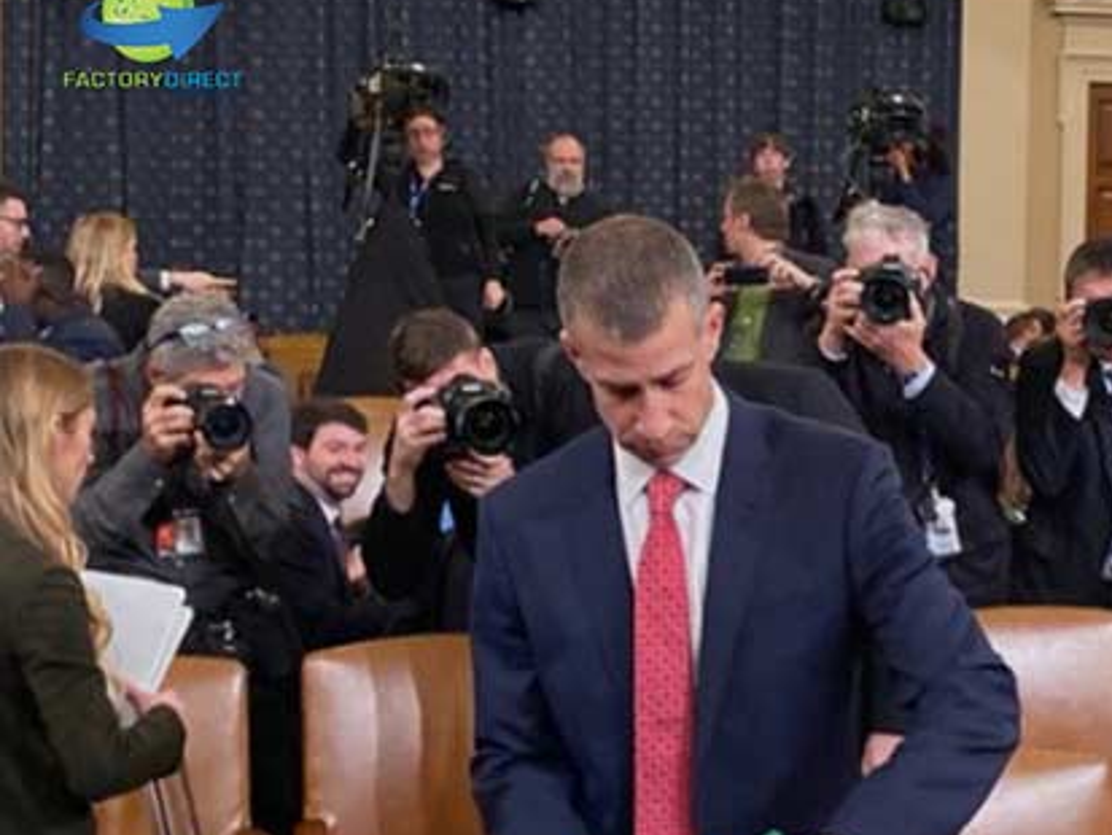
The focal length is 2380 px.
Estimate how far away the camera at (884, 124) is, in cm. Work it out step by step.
Edge pixels: (850, 122), (929, 122)
Real size ~ 25.2 cm
Size in pixels = 929 - 850 = 79 px
Distance = focal length * real size / size in pixels = 2380 * 25.2 / 79 = 759.2 cm
